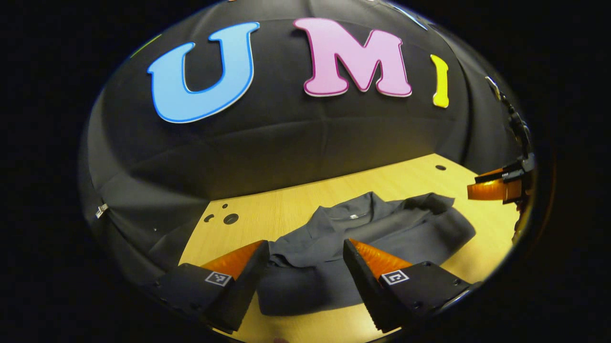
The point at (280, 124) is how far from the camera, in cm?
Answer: 36.7
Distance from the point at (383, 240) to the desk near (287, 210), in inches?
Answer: 11.0
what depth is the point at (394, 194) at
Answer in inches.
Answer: 16.2
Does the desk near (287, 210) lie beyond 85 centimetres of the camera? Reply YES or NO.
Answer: NO.
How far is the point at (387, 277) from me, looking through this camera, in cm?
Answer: 6.3
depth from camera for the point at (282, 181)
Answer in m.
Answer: 0.508
